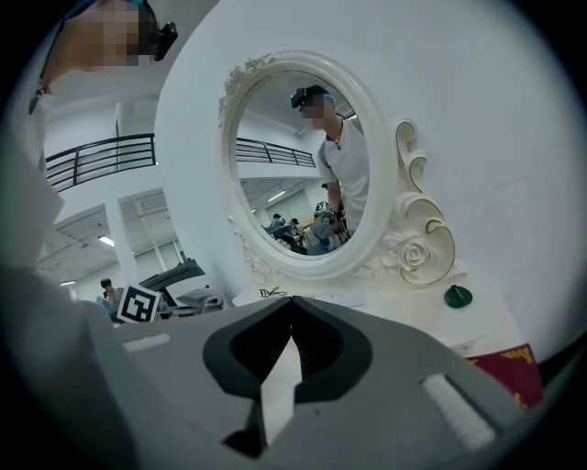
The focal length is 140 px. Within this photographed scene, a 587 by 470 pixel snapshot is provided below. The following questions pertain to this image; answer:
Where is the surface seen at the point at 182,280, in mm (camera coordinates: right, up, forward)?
(-641, -288, 648)

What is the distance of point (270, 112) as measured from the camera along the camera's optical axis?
157.91 inches

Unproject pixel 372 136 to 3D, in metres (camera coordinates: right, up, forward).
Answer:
(0.139, 0.164, 0.196)

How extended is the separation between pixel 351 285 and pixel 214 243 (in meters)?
0.749

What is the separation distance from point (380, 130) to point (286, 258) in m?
0.406

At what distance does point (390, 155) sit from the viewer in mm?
191

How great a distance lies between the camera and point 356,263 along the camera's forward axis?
0.295m

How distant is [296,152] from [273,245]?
5.897 m

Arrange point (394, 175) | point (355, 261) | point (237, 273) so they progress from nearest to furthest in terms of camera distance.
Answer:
point (394, 175) < point (355, 261) < point (237, 273)

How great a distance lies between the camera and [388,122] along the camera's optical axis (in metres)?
0.172

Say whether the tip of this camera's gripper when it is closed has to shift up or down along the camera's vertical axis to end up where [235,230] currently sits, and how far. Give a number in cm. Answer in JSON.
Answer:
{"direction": "up", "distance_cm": 5.2}

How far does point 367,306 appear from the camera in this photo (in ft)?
0.881

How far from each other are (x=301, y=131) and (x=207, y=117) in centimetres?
657.5

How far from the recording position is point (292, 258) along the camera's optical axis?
440 millimetres

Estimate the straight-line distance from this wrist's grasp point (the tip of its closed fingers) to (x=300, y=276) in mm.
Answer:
313

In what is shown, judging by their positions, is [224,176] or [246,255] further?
[246,255]

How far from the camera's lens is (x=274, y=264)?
46.0 centimetres

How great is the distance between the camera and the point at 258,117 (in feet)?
13.141

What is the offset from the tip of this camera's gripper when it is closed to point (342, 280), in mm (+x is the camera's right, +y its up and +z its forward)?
(133, -76, 228)

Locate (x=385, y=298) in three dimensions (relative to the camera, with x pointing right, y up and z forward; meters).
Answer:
(0.207, -0.153, 0.260)

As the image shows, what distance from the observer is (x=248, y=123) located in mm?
3783

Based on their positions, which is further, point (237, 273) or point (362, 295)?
point (237, 273)

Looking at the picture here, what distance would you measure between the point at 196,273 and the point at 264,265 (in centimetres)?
56.8

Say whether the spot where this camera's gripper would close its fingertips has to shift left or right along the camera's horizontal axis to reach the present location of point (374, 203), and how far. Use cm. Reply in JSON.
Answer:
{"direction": "right", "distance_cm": 15.9}

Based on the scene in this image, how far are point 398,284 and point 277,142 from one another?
5.580m

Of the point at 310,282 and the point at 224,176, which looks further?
the point at 224,176

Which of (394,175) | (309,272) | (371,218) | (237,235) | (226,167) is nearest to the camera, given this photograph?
(394,175)
